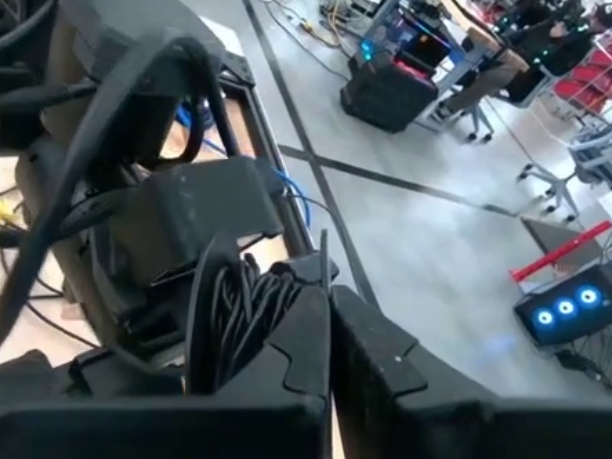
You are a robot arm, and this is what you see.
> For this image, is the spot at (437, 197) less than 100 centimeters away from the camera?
No
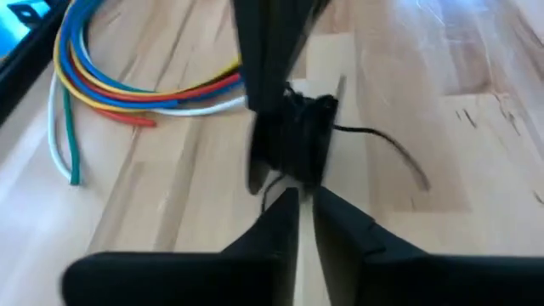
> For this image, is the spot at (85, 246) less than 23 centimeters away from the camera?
Yes
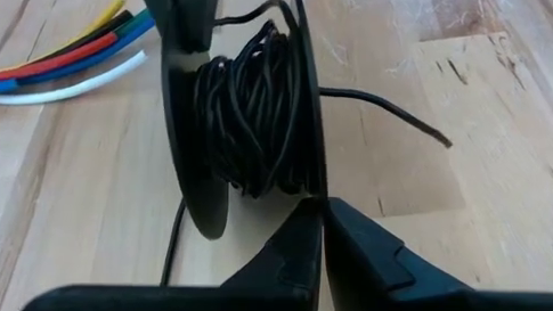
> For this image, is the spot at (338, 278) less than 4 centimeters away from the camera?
No
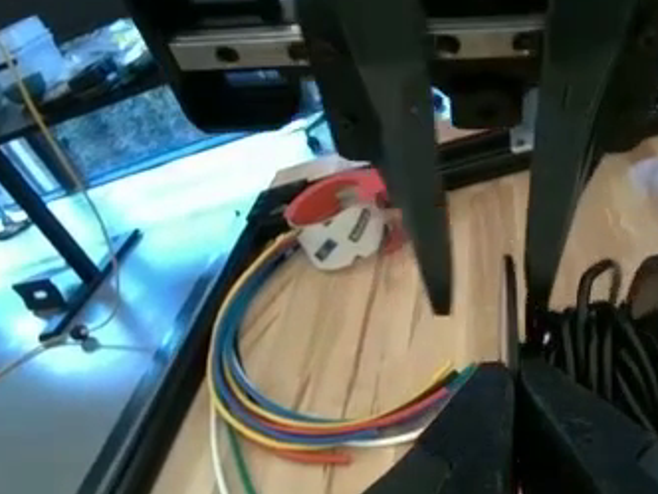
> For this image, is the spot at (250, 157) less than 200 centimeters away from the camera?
No
